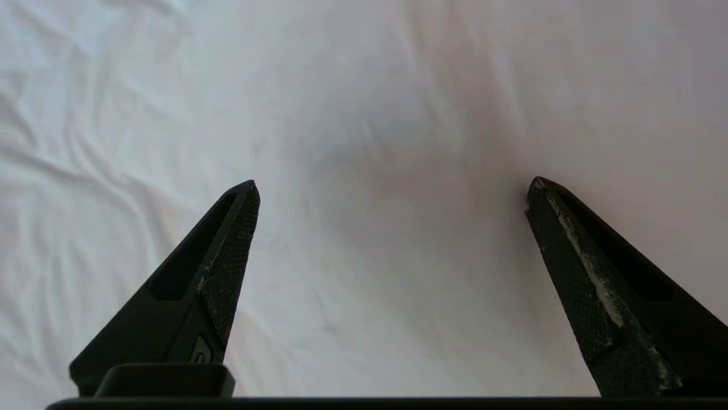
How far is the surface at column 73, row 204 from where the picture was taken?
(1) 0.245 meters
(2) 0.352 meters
(2) 0.352 meters
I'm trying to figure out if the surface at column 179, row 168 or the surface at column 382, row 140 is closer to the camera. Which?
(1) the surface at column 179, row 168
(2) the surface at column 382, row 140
(2) the surface at column 382, row 140
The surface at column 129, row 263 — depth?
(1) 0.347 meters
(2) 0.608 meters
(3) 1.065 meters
(1) 0.347 meters
